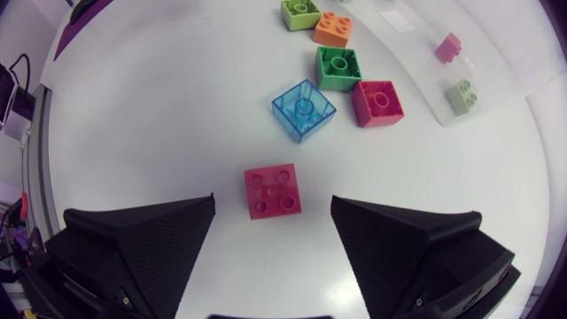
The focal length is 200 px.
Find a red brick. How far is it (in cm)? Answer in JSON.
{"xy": [273, 191], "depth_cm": 12.0}
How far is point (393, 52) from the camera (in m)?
0.17
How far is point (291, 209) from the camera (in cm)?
11.4
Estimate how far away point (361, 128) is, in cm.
14.9
